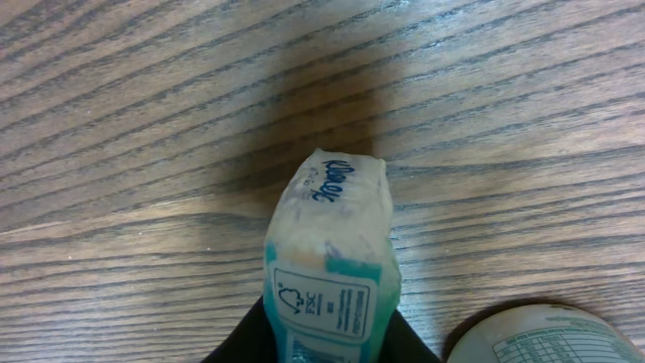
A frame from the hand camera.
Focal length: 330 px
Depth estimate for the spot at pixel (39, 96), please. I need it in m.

0.104

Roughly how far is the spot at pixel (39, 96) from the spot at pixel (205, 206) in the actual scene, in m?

0.062

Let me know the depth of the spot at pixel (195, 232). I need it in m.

0.118

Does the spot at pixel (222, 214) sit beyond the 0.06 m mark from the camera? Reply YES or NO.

YES

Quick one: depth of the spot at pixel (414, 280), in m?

0.119

